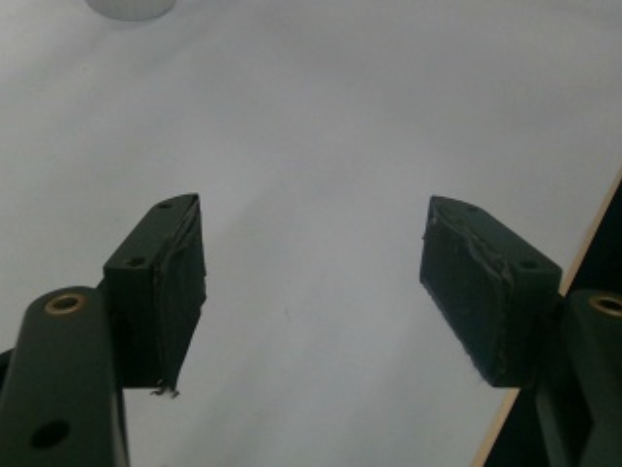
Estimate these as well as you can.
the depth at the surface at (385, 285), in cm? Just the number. 20.8
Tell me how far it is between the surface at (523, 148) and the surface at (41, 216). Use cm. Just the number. 26.8
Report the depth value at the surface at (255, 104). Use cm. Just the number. 23.9
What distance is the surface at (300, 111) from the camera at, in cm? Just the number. 24.3
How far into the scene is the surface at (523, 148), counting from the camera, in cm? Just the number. 26.1
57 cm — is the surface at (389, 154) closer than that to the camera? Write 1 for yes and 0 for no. 1
